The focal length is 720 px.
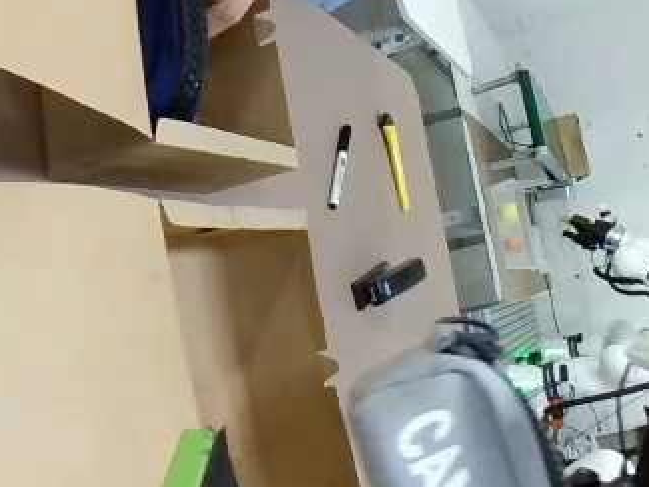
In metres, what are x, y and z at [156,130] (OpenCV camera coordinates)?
(-0.095, -0.063, 0.399)

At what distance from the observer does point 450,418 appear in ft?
1.31

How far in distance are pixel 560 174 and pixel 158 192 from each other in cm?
238.0

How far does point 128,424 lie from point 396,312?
654 millimetres

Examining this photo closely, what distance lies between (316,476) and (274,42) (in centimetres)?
34.8

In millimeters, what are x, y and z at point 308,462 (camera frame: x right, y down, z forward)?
(-15, 173, 559)

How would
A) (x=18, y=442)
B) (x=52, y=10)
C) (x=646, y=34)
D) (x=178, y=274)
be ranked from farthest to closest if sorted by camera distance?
(x=646, y=34)
(x=178, y=274)
(x=52, y=10)
(x=18, y=442)

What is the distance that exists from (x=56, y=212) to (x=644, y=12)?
14.949 ft

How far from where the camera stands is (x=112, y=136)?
412 mm

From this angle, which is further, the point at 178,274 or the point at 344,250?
the point at 344,250

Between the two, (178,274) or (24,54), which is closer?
(24,54)

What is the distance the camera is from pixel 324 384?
55.5 centimetres

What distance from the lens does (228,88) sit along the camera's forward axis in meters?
0.58

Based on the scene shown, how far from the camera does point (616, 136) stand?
4214mm

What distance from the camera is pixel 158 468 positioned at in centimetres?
32.2

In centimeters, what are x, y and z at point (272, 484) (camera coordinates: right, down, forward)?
(-4.5, 19.5, 56.8)

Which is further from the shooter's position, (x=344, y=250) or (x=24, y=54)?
(x=344, y=250)

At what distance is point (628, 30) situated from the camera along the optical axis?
412.9 cm

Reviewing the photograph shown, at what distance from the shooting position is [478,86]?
2.11m

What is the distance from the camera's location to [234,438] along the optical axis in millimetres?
551

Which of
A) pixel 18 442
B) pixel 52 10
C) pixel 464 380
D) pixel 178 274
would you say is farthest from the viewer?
pixel 178 274

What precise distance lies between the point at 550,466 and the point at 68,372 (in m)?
0.28

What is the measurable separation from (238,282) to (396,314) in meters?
0.39
